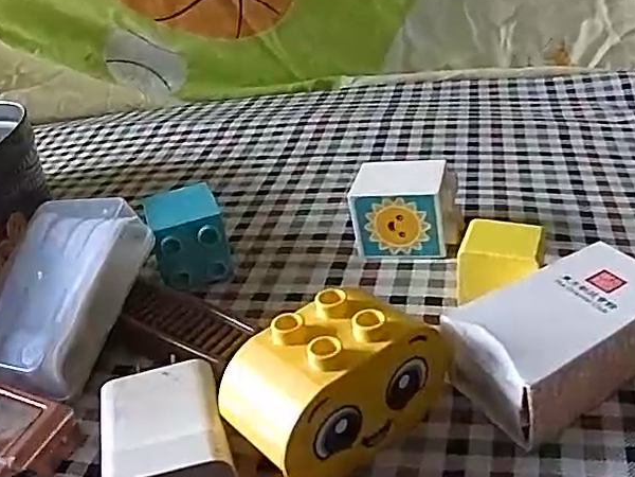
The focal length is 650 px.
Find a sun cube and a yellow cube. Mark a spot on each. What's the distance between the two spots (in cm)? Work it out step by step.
Sun cube: pixel (398, 210), depth ≈ 26.2 cm
Yellow cube: pixel (499, 258), depth ≈ 21.8 cm
Difference across the image ≈ 3.6 cm
Depth difference = 26.2 - 21.8 = 4.4 cm
Straight-line distance = √(difference across the image² + depth difference²) = √(3.6² + 4.4²) = 5.7 cm
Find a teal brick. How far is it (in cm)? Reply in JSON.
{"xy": [192, 236], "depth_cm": 26.7}
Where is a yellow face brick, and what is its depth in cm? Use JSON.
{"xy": [334, 385], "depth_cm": 16.4}
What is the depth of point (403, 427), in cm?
19.2
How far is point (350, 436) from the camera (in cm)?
17.6
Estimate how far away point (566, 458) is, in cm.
17.5
